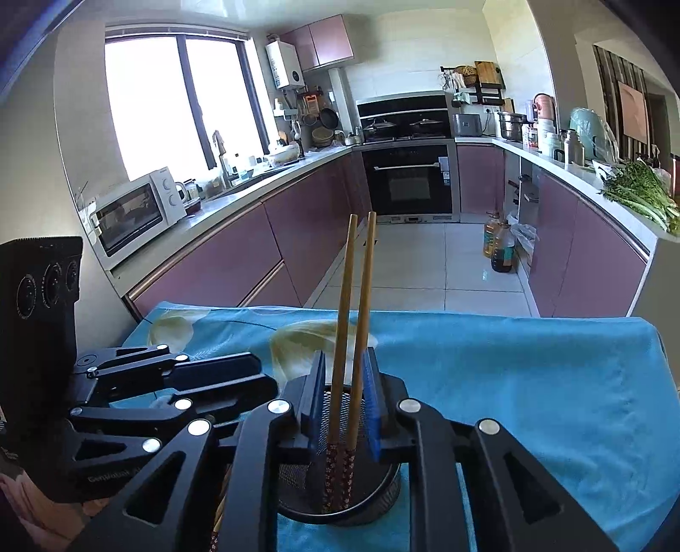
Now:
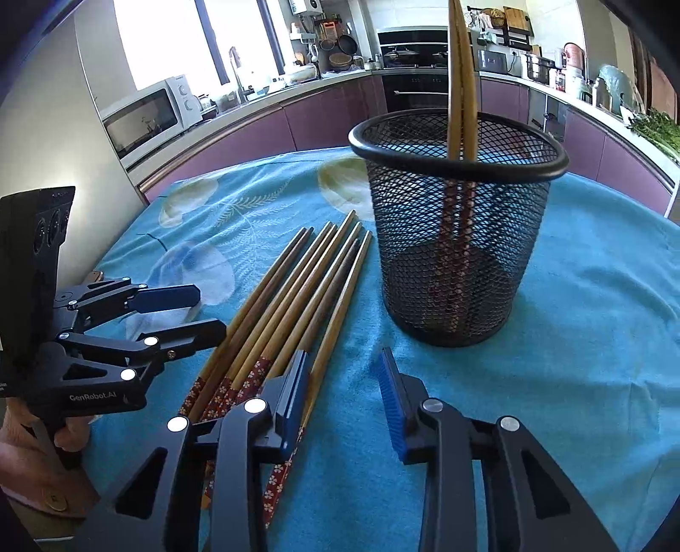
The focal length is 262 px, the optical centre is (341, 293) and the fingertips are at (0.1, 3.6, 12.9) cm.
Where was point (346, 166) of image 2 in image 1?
[294, 341]
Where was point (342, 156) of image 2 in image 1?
[292, 325]
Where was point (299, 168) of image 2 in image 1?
[257, 335]
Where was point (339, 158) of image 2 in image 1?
[289, 330]
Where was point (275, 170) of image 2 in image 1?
[238, 332]
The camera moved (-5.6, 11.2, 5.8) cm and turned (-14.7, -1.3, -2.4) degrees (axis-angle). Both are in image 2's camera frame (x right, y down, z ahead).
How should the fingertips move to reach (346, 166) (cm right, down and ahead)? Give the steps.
Same point in image 1: (294, 341)
Lens distortion: too large to triangulate
Depth by eye ≈ 26.0 cm
Right of the camera ≈ 0.6 cm
Down from the camera ≈ -13.8 cm
From the fingertips = (right, down, depth) - fingertips = (0.6, -13.8, 26.0) - (0.1, 3.6, 12.9) = (0.5, -17.4, 13.1) cm
Between the fingers? no
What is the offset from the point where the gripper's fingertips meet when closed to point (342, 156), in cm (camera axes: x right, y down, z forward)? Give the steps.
Same point in image 1: (292, 325)
Lens distortion: too large to triangulate
Depth by eye ≈ 27.2 cm
Right of the camera ≈ 0.1 cm
Down from the camera ≈ -15.9 cm
From the fingertips = (right, down, depth) - fingertips = (0.1, -15.9, 27.2) - (0.1, 3.6, 12.9) = (0.0, -19.5, 14.3) cm
Between the fingers? no
